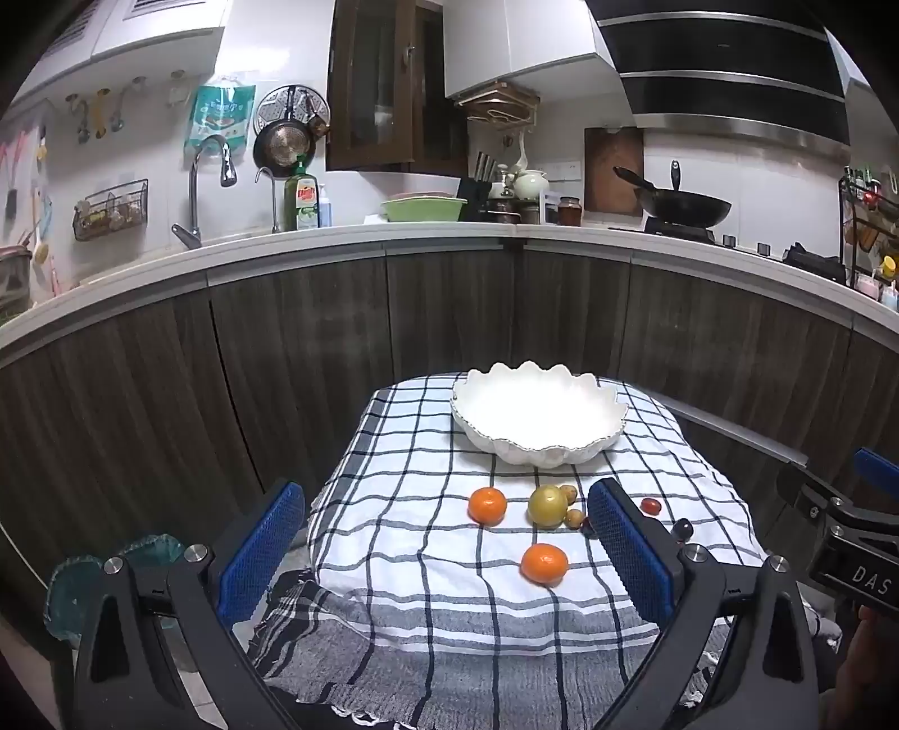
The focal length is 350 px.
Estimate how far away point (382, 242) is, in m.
0.721
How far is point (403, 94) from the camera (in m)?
0.938
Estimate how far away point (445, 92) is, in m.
1.203
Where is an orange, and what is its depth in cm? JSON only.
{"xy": [488, 503], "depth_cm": 36.9}
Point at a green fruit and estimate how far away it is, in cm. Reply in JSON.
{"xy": [548, 505], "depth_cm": 35.6}
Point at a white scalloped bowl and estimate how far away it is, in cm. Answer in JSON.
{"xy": [526, 414], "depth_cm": 60.0}
